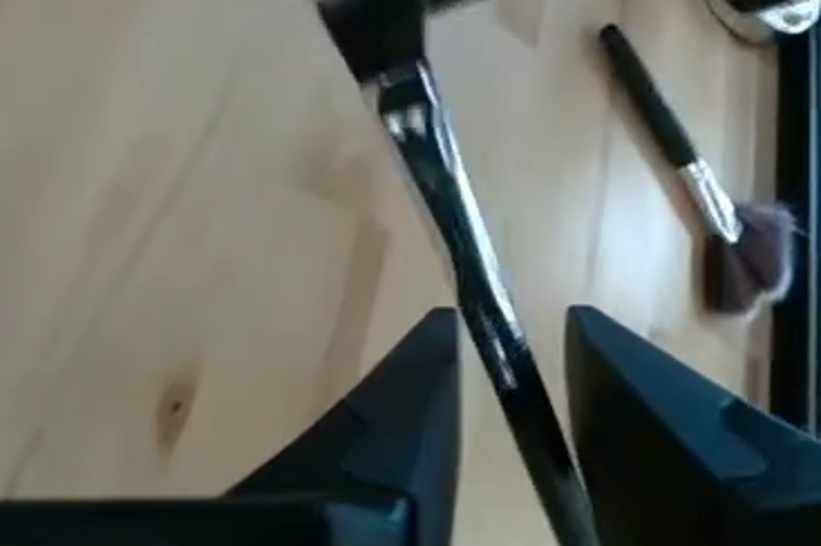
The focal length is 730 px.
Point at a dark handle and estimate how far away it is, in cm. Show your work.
Pixel: (631, 77)
Edges: (603, 27), (687, 164)
Span in pixels = √((687 − 603)² + (164 − 27)²) = 161 px
Physical span ≈ 7.2 cm
Distance = focal length × physical span / span in pixels = 730 × 7.2 / 161 = 32.6 cm
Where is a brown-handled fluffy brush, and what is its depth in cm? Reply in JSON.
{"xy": [752, 229], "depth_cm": 34.5}
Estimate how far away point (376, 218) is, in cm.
22.4
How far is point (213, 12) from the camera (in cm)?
20.1
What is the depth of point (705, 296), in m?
0.33
